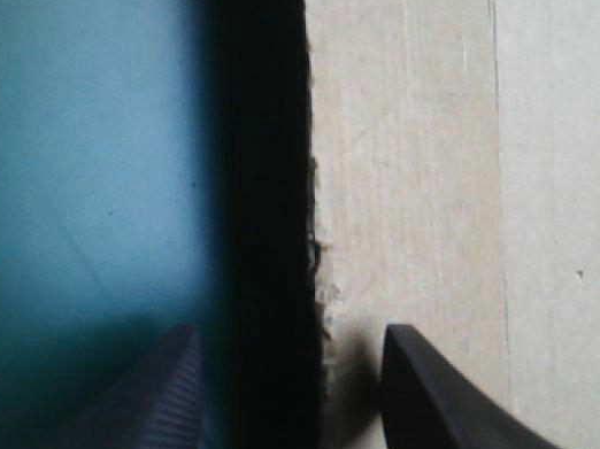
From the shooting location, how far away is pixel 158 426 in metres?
0.08

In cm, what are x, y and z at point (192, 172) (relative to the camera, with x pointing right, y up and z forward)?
(-2.5, 1.2, 13.3)

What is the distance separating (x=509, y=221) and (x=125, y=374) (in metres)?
0.15

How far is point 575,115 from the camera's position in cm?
21.5

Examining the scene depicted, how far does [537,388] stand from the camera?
20.9 centimetres

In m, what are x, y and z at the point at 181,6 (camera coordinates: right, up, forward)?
(-0.027, 0.051, 0.131)

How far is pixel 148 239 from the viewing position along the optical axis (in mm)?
128

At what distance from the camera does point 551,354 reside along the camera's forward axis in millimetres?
214

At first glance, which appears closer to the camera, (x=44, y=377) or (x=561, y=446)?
(x=44, y=377)

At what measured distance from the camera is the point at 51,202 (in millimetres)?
118

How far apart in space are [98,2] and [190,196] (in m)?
0.05

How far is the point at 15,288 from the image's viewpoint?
11.5 centimetres

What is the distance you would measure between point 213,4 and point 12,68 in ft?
0.16

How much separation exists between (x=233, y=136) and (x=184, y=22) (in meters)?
0.03

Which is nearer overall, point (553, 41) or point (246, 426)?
point (246, 426)

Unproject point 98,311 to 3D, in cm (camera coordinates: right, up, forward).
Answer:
(-4.4, -1.9, 12.3)

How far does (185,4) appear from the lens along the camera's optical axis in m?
0.13

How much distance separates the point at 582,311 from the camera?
220mm

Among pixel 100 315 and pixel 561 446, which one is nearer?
pixel 100 315

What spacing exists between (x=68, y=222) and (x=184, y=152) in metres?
0.03

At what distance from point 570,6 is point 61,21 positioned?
181mm
